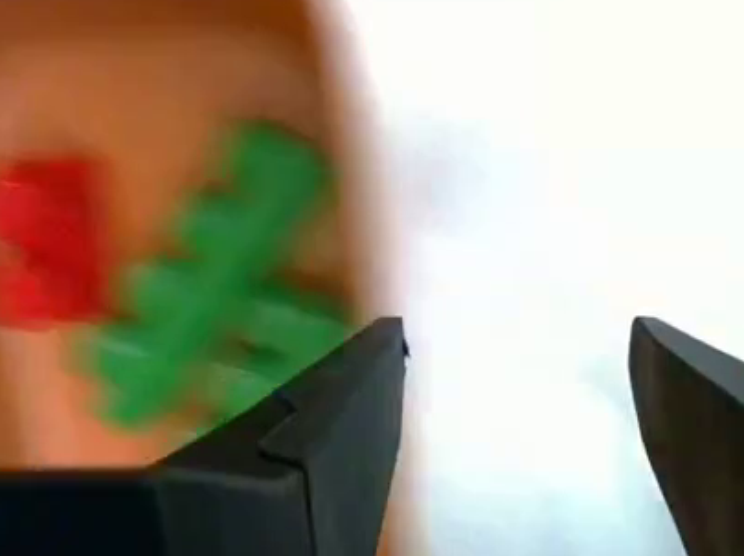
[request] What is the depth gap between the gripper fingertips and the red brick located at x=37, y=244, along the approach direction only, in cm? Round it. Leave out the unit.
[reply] 12
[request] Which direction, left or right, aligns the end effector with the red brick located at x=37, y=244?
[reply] left
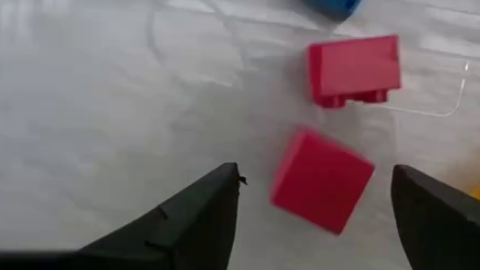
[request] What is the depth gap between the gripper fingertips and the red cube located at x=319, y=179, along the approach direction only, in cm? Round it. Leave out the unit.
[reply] 2
